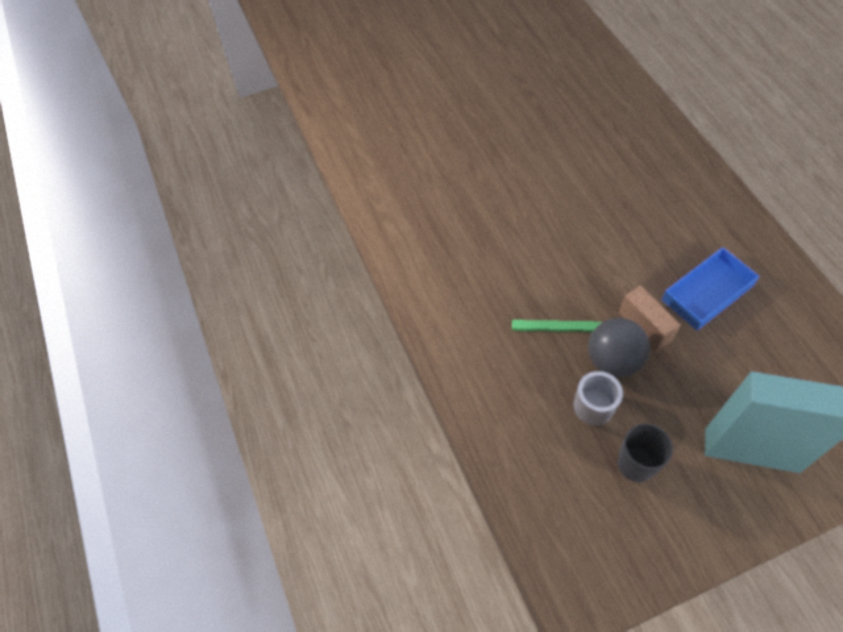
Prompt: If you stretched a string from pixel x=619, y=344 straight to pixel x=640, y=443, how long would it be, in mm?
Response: ~107 mm.

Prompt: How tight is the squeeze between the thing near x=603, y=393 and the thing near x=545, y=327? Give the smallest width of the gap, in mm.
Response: ~73 mm.

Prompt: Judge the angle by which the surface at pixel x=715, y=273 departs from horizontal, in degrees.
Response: ~0°.

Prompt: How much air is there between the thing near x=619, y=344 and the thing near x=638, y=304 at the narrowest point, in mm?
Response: ~16 mm.

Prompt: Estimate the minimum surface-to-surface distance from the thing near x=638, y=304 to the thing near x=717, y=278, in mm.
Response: ~30 mm.

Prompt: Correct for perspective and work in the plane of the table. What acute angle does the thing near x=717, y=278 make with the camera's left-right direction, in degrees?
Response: ~38°.

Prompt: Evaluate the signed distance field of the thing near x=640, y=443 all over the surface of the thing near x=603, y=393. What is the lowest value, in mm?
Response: ~30 mm.

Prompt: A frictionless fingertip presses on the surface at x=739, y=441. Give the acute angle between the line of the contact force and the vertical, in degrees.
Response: ~90°.

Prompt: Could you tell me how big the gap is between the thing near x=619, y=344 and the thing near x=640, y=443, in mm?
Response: ~68 mm.

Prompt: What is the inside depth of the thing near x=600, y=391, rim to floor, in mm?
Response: ~36 mm.

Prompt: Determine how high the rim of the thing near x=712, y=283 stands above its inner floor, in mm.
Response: ~19 mm.

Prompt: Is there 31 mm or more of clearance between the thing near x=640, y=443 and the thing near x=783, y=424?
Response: Yes.

